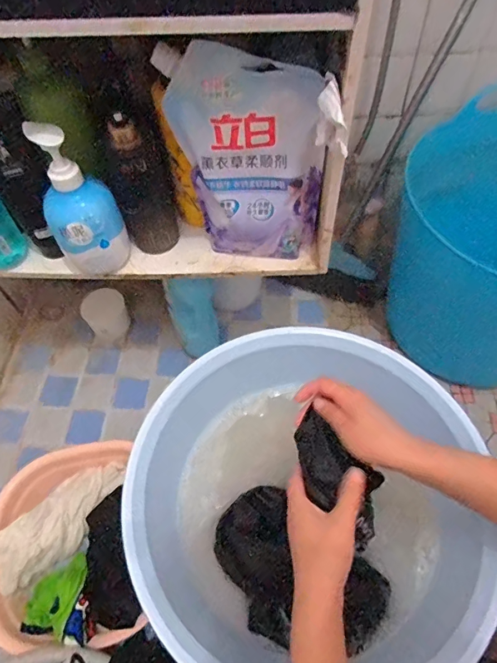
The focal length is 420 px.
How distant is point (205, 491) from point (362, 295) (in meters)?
0.623

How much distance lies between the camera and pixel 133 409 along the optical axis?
0.832 meters

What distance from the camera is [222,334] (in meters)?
0.872

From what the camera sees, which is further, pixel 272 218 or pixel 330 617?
pixel 272 218

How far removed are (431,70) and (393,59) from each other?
71mm

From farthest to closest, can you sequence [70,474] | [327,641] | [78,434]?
[78,434]
[70,474]
[327,641]

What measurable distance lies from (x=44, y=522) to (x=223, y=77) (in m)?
0.658

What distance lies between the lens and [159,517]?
1.536 ft

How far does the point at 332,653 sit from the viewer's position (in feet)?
1.068

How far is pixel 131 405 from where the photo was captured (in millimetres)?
839

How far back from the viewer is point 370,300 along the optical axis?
38.87 inches

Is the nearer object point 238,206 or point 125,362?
point 238,206

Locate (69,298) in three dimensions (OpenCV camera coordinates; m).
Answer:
(-0.405, -0.075, 0.950)

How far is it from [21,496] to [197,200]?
0.533 metres

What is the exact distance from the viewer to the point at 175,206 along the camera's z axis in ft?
1.992

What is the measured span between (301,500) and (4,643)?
0.464 m

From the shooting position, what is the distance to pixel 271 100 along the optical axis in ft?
1.454

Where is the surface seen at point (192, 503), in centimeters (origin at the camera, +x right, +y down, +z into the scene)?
(-7.1, 21.7, 52.8)

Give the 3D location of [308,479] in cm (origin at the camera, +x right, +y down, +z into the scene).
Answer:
(6.0, 14.7, 41.5)

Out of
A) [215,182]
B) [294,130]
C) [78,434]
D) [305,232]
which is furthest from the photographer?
[78,434]

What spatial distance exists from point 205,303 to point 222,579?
524 millimetres

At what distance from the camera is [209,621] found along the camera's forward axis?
1.379ft

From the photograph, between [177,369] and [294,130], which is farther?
[177,369]
